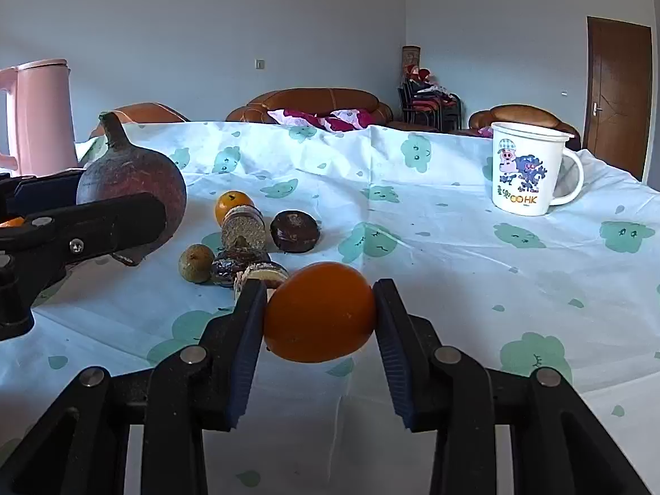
If the camera stays put, does the mug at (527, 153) need to go right or left to end up horizontally centred? left
Please say whether the orange at (320, 316) appears left or right of the mug in the photo. left
The white cloth at (320, 453) is the target. Which way does the mug have to move in the image to reach it, right or left? left
is a 5 centimeters opening between the fingers too small for the orange at (320, 316)? Return a boolean. false
